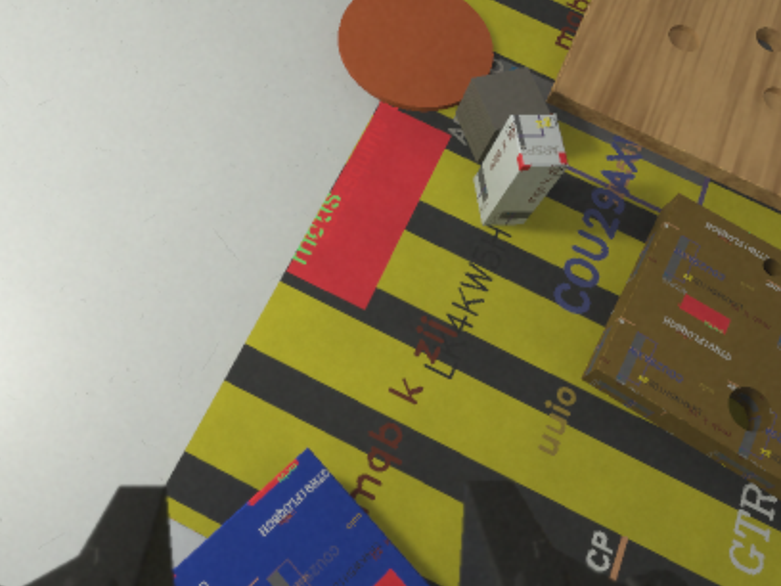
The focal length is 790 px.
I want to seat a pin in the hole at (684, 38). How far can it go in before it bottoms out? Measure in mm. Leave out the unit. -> 4
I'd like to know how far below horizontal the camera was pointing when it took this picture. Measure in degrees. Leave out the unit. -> 66
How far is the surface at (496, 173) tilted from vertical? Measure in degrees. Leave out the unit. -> 0
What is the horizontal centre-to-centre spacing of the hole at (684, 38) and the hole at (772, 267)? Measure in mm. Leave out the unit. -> 148
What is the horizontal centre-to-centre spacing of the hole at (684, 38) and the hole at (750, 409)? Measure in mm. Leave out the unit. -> 220
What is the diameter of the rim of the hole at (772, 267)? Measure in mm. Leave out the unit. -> 10
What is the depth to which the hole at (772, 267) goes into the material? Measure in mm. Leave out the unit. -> 9
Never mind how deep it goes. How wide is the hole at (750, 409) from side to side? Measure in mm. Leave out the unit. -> 21
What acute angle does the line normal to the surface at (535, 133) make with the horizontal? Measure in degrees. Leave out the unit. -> 90
